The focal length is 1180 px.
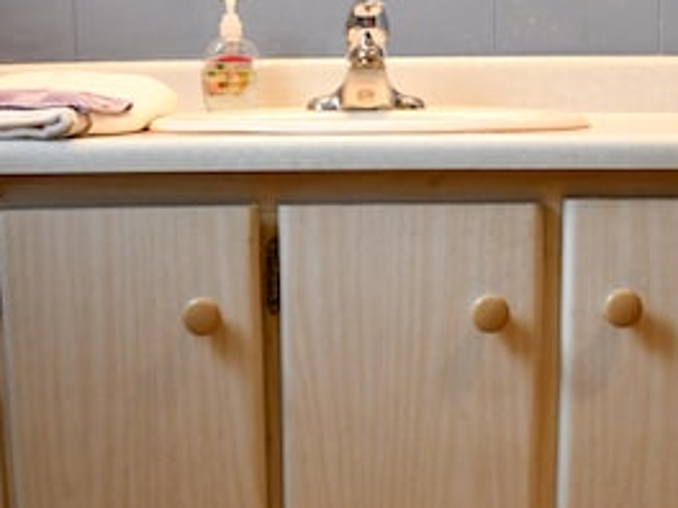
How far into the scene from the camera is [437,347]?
109 cm

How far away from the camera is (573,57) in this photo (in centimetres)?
152

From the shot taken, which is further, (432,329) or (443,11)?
(443,11)

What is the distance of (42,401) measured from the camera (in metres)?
1.10

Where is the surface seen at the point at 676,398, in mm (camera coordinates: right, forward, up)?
(314, 1090, -135)

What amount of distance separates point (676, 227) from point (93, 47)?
84 cm

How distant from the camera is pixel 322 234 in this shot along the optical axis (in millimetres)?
1074

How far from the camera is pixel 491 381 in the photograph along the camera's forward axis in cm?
109

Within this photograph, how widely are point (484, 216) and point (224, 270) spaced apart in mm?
241

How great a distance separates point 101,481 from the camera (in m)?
1.11

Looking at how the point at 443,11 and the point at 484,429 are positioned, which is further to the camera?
the point at 443,11

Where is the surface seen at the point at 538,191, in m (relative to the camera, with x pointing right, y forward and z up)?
(0.18, 1.08, 0.06)

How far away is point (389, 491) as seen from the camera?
111 centimetres

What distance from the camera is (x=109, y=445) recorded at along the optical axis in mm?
1106

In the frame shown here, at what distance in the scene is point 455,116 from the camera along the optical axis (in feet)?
3.80

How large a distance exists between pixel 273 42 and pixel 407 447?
0.65m

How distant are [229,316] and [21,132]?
25 cm

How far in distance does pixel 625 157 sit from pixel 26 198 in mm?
545

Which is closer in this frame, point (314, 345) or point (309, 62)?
point (314, 345)

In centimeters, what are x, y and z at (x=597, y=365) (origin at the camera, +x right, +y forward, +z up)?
(24, 109, -10)

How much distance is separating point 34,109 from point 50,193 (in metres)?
0.08
